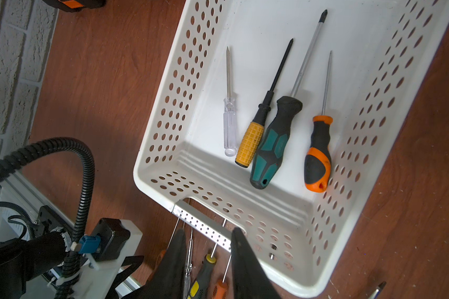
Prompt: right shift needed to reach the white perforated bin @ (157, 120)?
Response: No

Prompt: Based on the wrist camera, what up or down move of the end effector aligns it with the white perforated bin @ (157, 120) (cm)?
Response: Around 0.9 centimeters up, I think.

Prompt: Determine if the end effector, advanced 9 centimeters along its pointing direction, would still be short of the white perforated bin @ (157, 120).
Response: Yes

